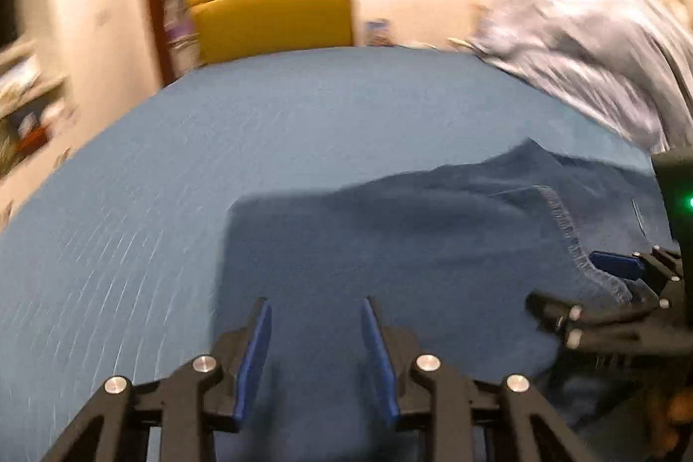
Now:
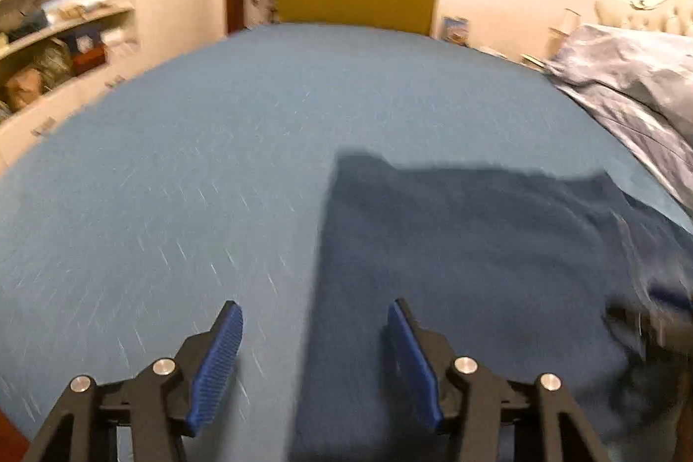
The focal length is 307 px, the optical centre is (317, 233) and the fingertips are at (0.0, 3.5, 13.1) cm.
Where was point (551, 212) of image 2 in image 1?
[467, 208]
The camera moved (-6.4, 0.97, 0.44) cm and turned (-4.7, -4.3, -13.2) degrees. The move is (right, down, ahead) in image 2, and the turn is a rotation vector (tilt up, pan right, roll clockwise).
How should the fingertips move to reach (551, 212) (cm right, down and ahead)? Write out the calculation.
In image 1: (467, 208)
Lens distortion: too large to triangulate
Depth ≈ 22.3 cm
Right of the camera ≈ 21.8 cm
Down from the camera ≈ -2.0 cm
Offset = (right, down, depth) − fingertips = (21.8, -2.0, 22.3) − (0.0, 3.5, 13.1) = (21.8, -5.5, 9.2) cm
Is that point where the fingertips would close? no
